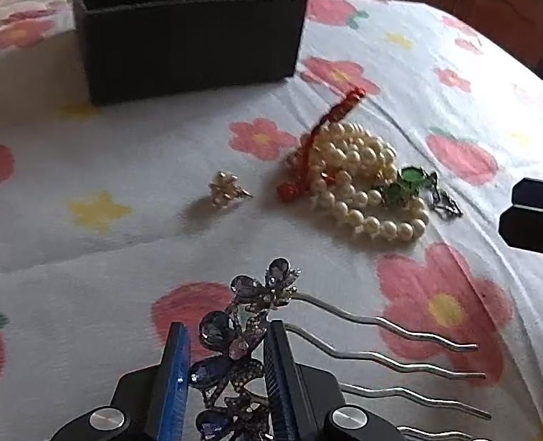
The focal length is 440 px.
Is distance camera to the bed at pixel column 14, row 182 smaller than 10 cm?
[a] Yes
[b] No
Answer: b
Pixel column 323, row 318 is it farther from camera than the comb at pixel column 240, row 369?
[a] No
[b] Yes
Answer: b
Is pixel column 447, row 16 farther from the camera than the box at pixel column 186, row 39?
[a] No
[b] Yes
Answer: b
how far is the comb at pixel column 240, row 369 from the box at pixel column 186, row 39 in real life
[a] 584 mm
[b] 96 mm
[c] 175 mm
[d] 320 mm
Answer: c
